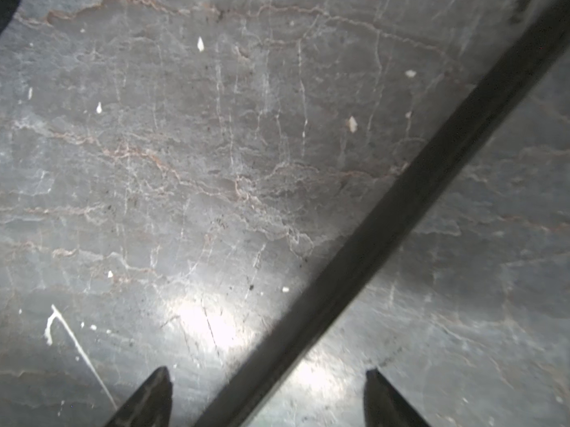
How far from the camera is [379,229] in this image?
11.9cm

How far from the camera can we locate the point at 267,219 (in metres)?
0.124

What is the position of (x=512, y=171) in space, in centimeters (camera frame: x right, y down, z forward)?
(8.7, -1.5, 11.0)

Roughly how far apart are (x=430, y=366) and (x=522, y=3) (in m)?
0.136

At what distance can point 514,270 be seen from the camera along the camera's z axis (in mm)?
115

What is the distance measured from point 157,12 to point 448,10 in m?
0.114

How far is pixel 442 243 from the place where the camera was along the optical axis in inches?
4.59

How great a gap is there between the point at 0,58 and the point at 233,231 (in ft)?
0.451

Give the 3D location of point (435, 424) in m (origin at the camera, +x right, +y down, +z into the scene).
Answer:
(0.071, 0.093, 0.129)

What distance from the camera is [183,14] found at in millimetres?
116

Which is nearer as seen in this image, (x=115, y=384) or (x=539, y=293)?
(x=539, y=293)

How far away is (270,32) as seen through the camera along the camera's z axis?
113 millimetres

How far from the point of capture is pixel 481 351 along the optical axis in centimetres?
12.1

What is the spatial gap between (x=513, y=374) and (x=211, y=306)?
0.455 ft

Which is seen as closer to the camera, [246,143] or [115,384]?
[246,143]

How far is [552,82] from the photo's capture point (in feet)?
0.342

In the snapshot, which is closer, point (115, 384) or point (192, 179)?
point (192, 179)

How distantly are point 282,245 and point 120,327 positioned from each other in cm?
10.1

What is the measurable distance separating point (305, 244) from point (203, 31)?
0.310 feet

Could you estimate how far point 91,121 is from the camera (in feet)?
0.419

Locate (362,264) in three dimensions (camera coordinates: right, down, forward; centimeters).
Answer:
(3.4, 2.1, 12.2)
